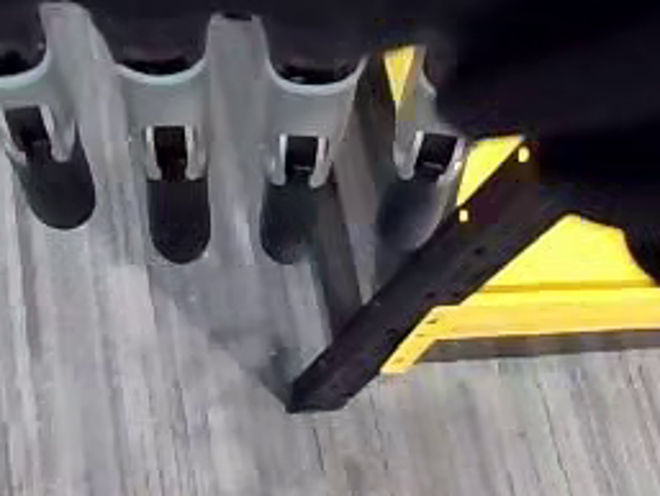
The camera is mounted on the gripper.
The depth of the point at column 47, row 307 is 64 centimetres.
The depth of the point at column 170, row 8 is 9 centimetres.
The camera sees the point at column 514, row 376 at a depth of 77 centimetres.
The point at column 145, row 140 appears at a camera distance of 16 centimetres.
